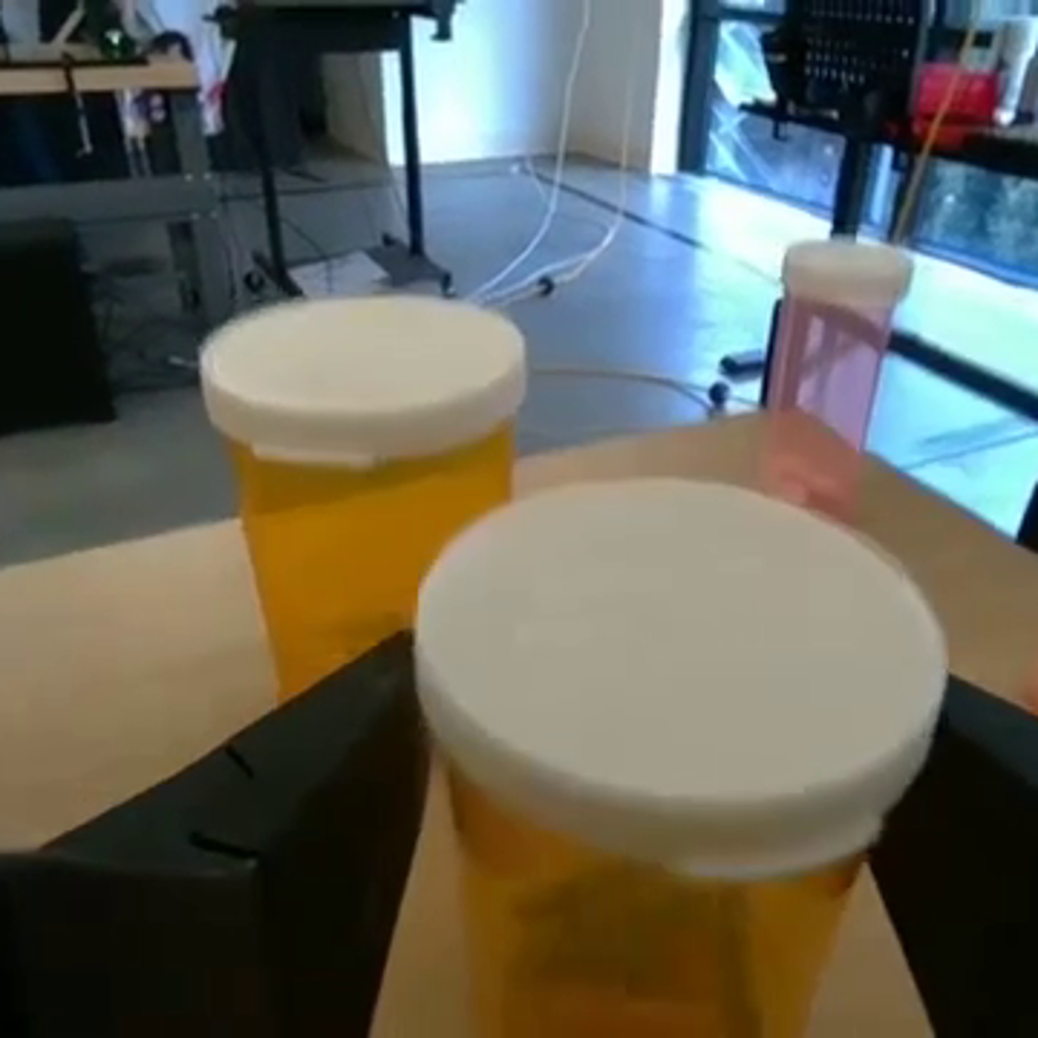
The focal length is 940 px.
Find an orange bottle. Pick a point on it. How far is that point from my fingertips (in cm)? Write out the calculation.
Where the fingertips would meet: pixel (627, 692), depth ≈ 11.0 cm
Orange bottle: pixel (676, 756), depth ≈ 6.8 cm
Ahead = object depth - fingertip depth = 6.8 - 11.0 = -4.2 cm
Right of the fingertips ≈ 0.0 cm
Down from the fingertips ≈ -0.2 cm
Distance = sqrt(ahead^2 + right^2 + down^2) = sqrt((-4.2)^2 + 0.0^2 + (-0.2)^2) = 4.2 cm
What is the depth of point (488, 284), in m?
2.539
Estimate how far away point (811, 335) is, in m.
0.204
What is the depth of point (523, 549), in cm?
8.7
